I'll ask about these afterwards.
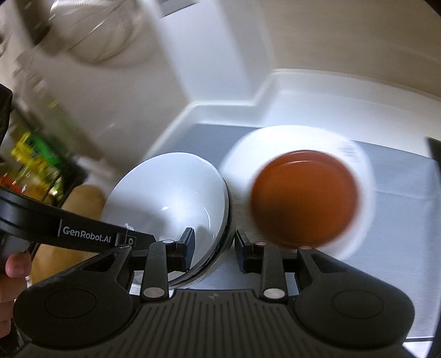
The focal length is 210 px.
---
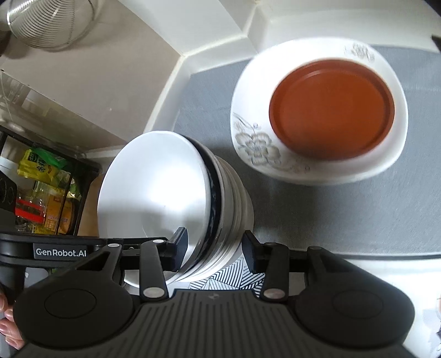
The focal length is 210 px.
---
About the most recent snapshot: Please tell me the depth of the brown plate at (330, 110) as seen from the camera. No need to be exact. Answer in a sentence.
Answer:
From where the picture was taken, the brown plate at (330, 110) is about 0.19 m away.
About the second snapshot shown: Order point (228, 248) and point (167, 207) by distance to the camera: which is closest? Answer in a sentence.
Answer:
Weighing point (228, 248) against point (167, 207) for camera distance, the nearer is point (228, 248).
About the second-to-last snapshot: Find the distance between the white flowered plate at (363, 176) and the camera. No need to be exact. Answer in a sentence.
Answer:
From where the picture was taken, the white flowered plate at (363, 176) is about 0.21 m away.
